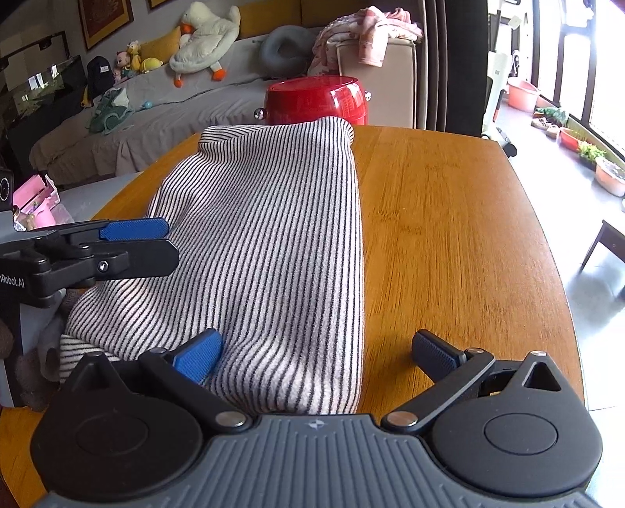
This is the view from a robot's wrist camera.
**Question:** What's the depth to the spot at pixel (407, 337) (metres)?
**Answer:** About 0.160 metres.

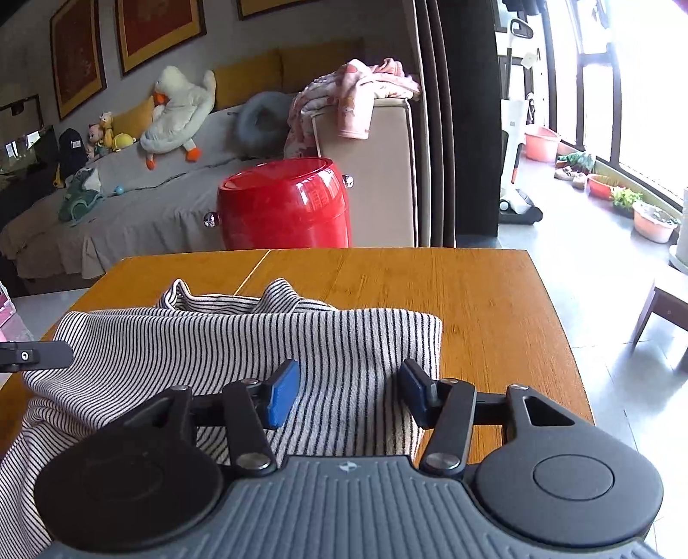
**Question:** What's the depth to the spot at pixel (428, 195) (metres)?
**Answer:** About 0.926 metres.

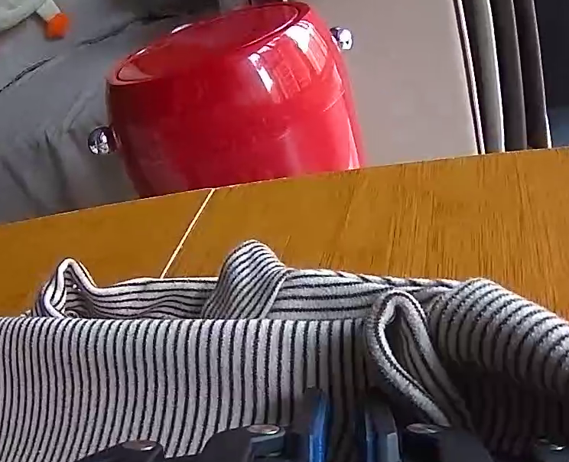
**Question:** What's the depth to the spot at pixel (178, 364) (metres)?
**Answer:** About 0.164 metres.

